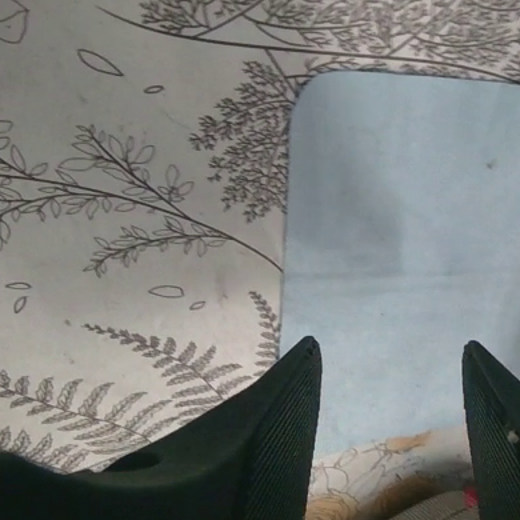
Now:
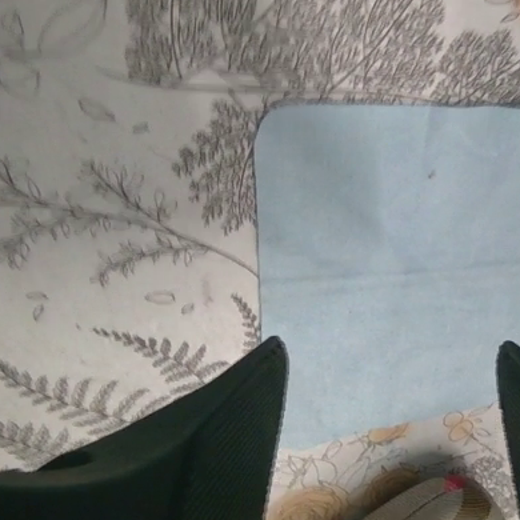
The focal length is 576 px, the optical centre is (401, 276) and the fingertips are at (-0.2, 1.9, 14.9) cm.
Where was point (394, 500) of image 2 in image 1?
[407, 512]
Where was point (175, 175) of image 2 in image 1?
[193, 148]
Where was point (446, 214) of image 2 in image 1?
[500, 209]
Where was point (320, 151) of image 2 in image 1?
[368, 129]
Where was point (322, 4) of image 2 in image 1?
out of view
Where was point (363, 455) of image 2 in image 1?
[378, 463]
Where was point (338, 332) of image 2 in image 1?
[365, 336]
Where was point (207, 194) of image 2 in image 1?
[230, 172]
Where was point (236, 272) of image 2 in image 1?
[257, 266]
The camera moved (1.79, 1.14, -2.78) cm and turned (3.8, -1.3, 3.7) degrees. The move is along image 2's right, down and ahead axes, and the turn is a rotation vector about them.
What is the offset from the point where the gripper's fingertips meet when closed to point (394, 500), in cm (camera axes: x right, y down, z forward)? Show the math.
Match in image 1: (407, 512)
Lens distortion: small
Without the rotation = (407, 512) rotated by (-3.8, 1.3, -3.7) degrees = (437, 557)
Disparity in y = 557 - 500 = 57 px
Pixels from centre = 557 - 276 = 281 px
Depth = (focal length * move down - pixels from centre * move ahead) / disparity = (576 * 1.14 - 281 * (-2.78)) / 57 = (656.64 - (-781.18)) / 57 = 1437.82 / 57 = 25.2 cm
Right of the camera = (x - centre x) * depth / focal length = (394 - 401) * 25.2 / 576 = -0.3 cm
Down from the camera = (y - centre y) * depth / focal length = (500 - 276) * 25.2 / 576 = 9.8 cm
From the fingertips = (right, down, depth) - fingertips = (-0.3, 9.8, 25.2) - (-0.2, 1.9, 14.9) = (-0.1, 7.9, 10.3) cm
If I closed now, would that point be between the fingertips? no
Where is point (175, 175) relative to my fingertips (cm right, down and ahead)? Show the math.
Match in image 1: (193, 148)
Lens distortion: small
Without the rotation = (193, 148) rotated by (-3.8, 1.3, -3.7) degrees = (204, 201)
Disparity in x = 204 - 175 = 29 px
Pixels from centre = 204 - 401 = -197 px
Depth = (focal length * move right - pixels from centre * move ahead) / disparity = (576 * 1.79 - (-197) * (-2.78)) / 29 = (1031.04 - 547.66) / 29 = 483.38 / 29 = 16.7 cm
Right of the camera = (x - centre x) * depth / focal length = (175 - 401) * 16.7 / 576 = -6.6 cm
Down from the camera = (y - centre y) * depth / focal length = (175 - 276) * 16.7 / 576 = -2.9 cm
From the fingertips = (right, down, depth) - fingertips = (-6.6, -2.9, 16.7) - (-0.2, 1.9, 14.9) = (-6.4, -4.8, 1.8) cm
If I closed now, would that point be between the fingertips? no
